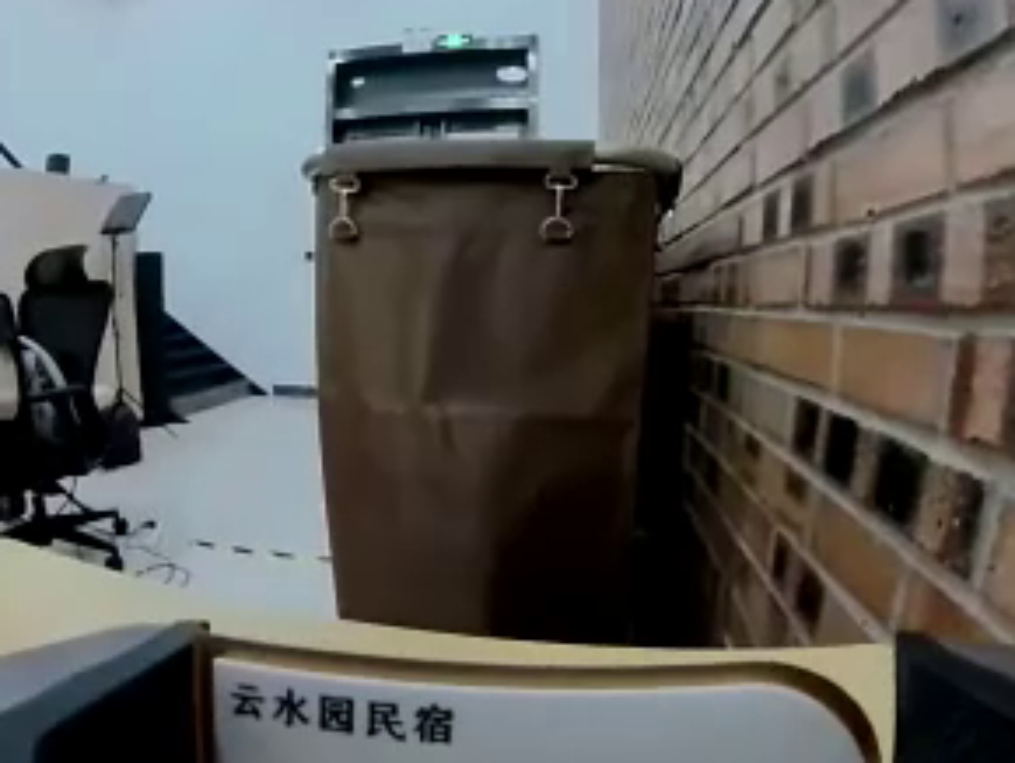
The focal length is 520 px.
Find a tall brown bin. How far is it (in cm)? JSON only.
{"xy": [477, 369], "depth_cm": 51.4}
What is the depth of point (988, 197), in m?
0.185
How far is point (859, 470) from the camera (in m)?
0.299
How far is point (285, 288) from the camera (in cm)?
425.0
